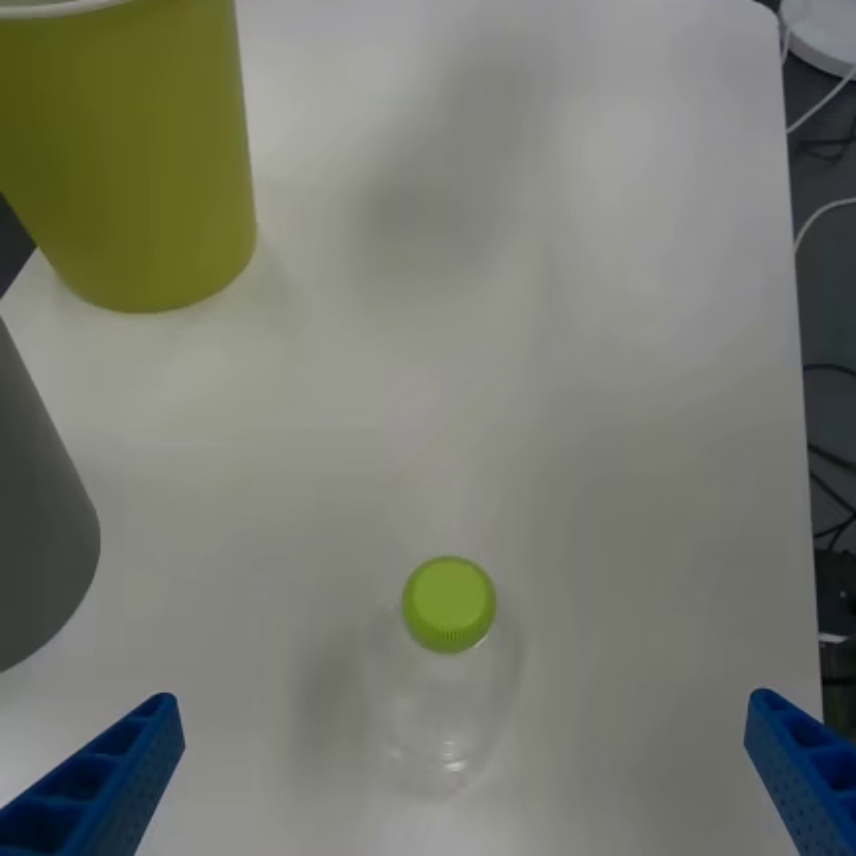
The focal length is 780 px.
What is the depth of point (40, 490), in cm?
38.5
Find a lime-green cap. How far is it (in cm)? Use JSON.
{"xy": [449, 603], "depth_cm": 25.1}
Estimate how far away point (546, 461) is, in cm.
52.9
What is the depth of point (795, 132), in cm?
202.5
